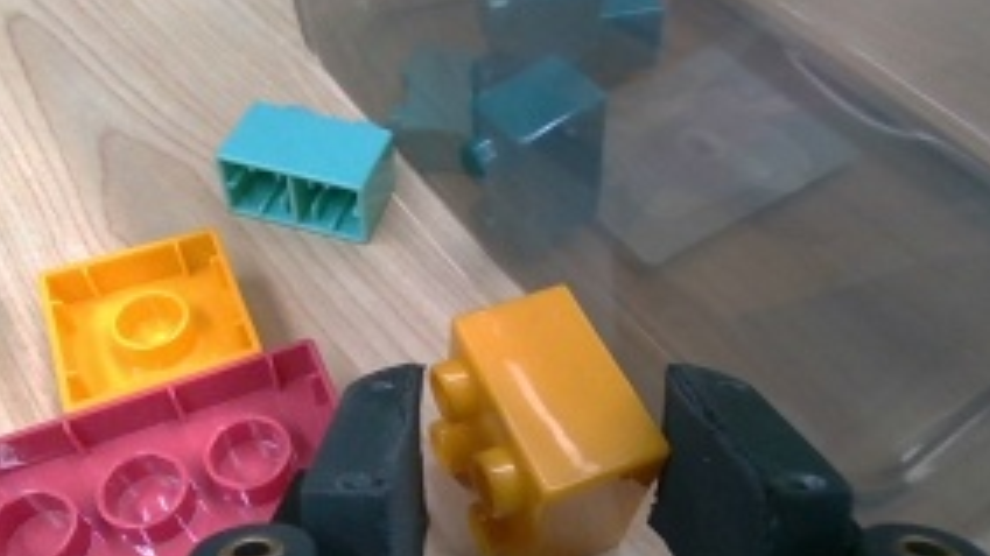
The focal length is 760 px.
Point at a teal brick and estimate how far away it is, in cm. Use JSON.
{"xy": [306, 169], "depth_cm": 15.0}
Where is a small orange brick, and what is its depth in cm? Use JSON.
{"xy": [554, 428], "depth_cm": 8.6}
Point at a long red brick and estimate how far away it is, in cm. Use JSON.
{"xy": [117, 494], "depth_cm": 11.6}
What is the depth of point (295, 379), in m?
0.132
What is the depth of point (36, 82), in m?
0.185
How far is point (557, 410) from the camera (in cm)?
8.7
